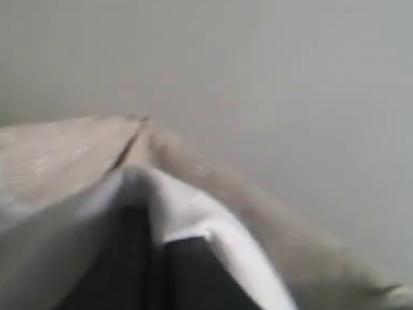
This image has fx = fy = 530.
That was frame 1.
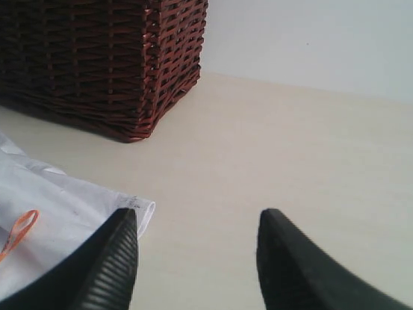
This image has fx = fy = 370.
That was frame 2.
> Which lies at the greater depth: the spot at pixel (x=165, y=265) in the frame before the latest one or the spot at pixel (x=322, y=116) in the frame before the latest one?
the spot at pixel (x=322, y=116) in the frame before the latest one
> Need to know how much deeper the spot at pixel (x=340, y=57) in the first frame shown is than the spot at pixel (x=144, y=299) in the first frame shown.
42.9 cm
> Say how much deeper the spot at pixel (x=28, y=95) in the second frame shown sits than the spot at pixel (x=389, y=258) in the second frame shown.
11.0 cm
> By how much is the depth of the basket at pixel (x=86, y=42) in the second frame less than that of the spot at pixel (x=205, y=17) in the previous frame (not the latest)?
14.6 cm
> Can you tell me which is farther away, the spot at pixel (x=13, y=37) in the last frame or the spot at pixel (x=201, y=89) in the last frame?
the spot at pixel (x=201, y=89) in the last frame
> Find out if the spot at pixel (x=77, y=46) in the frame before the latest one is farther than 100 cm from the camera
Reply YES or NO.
NO
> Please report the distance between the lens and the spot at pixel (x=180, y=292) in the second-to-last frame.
8.5 cm
